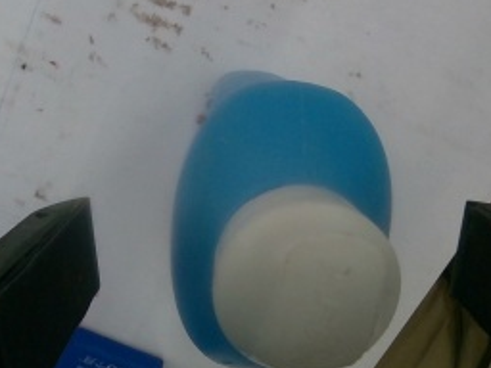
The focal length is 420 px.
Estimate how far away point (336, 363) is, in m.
0.068
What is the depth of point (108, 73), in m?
0.238
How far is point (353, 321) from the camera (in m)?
0.063
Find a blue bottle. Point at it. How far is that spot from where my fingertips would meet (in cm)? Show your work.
Where the fingertips would meet: at (267, 218), depth ≈ 11.4 cm
Blue bottle: at (286, 269), depth ≈ 6.2 cm
Ahead = object depth - fingertip depth = 6.2 - 11.4 = -5.2 cm
Right of the fingertips ≈ -0.2 cm
Down from the fingertips ≈ 0.4 cm
Total distance = √(ahead² + right² + down²) = √((-5.2)² + (-0.2)² + 0.4²) = 5.2 cm
